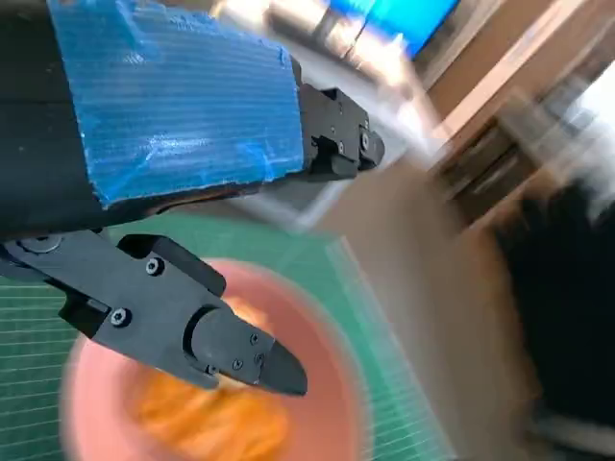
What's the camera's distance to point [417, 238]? Looks like 2.435 metres.
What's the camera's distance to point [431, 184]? Looks like 3.214 metres.
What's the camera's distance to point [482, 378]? Looks like 1.804 metres.
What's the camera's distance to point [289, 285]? Looks like 0.475 metres.
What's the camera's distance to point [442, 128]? Looks like 3.521 metres.
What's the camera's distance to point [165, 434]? Looks like 0.255 metres.
